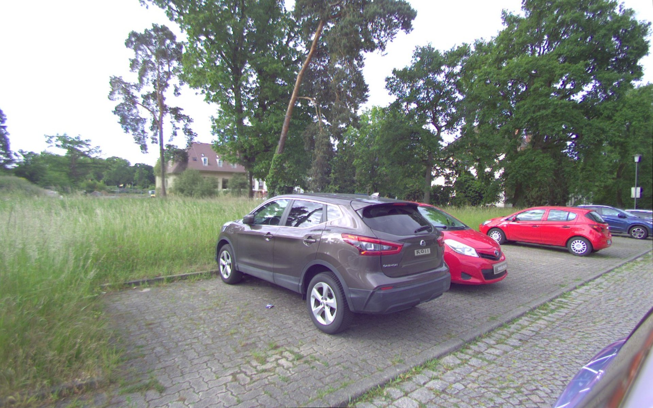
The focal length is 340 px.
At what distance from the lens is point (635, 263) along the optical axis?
925 centimetres

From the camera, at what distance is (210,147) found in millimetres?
32509

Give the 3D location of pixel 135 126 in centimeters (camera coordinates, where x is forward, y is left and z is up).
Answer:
(4170, 2305, 873)

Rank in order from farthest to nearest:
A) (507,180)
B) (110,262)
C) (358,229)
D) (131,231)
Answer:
(507,180) > (131,231) > (110,262) > (358,229)

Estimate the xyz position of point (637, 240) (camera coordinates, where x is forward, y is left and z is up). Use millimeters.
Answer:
(15267, -14259, -1752)

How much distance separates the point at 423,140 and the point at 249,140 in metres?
15.9

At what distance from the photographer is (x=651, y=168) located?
192 feet

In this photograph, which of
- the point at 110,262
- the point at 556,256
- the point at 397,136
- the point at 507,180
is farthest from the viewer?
the point at 507,180

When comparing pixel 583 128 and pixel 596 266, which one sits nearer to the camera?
pixel 596 266

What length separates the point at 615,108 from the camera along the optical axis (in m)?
33.1

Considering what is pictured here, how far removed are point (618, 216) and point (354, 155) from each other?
42.2m

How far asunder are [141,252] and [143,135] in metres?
41.9

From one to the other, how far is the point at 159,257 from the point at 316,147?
21.1 meters

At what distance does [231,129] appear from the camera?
29.8 metres

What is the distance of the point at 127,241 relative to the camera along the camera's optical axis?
6.86 meters

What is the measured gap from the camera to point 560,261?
9.11 meters

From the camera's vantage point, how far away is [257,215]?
546cm

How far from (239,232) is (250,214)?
38cm

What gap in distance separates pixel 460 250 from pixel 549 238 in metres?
7.47

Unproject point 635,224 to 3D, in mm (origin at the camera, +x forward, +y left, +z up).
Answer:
(17344, -16108, -1232)

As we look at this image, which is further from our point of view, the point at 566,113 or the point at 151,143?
the point at 151,143

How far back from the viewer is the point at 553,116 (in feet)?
110

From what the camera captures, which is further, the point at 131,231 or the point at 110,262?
the point at 131,231
